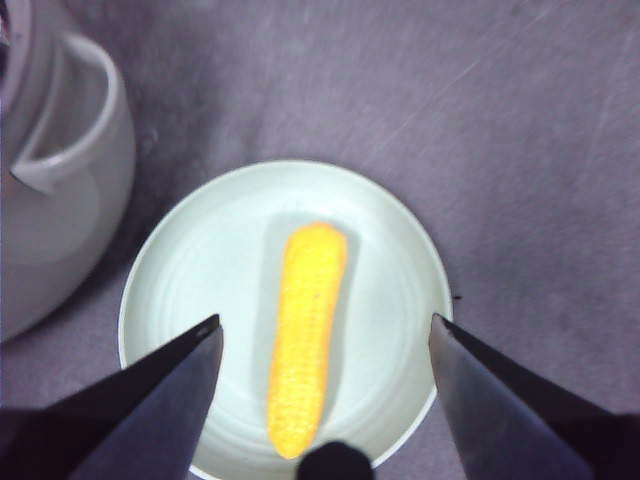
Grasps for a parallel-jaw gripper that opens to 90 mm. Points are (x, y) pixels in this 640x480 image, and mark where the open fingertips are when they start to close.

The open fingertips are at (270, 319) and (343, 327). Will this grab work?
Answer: Yes

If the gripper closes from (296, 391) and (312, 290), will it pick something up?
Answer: No

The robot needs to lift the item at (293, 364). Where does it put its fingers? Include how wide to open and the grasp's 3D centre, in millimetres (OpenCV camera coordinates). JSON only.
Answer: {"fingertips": [[262, 330], [348, 341]], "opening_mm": 54, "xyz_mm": [-14, 61, 284]}

